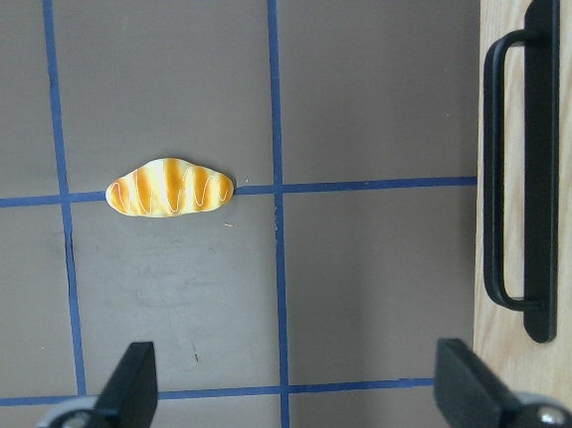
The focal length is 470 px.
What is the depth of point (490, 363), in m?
0.39
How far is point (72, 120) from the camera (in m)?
0.51
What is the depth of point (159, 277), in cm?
53.4
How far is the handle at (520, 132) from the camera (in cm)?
29.6
